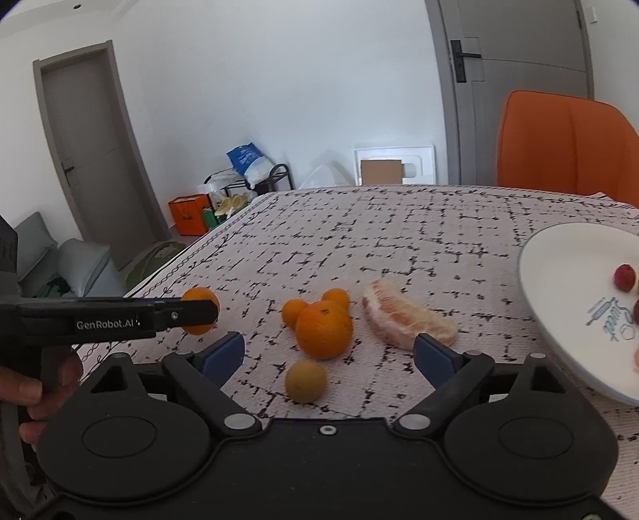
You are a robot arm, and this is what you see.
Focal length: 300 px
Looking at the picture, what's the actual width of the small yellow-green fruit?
27 millimetres
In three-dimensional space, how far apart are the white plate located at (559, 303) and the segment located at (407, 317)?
130 millimetres
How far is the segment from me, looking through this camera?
200 millimetres
